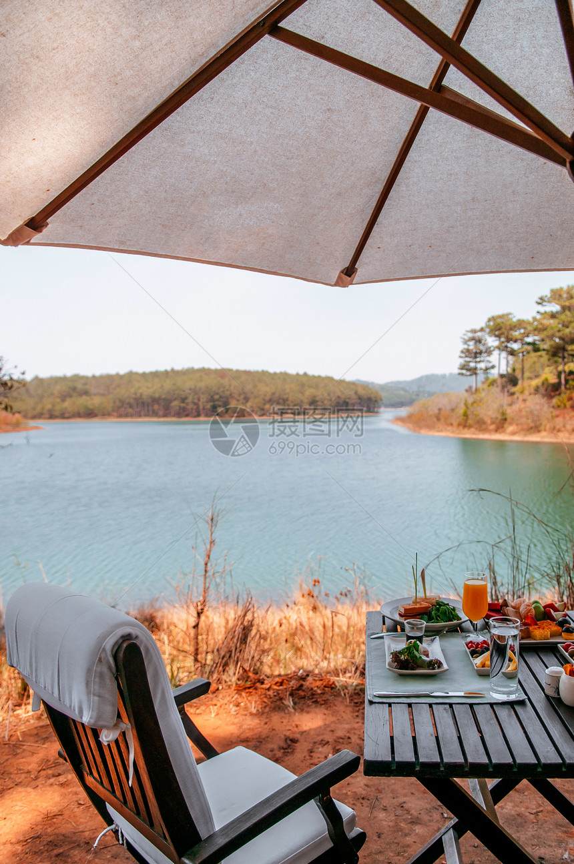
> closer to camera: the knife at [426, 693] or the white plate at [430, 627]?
The knife.
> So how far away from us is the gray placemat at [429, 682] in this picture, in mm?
1278 millimeters.
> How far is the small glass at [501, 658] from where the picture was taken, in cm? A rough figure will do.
125 centimeters.
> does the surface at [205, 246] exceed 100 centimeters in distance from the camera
Yes.
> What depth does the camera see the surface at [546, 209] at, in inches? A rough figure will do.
69 inches.
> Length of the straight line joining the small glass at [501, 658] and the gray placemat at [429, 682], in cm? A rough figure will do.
15 centimeters.
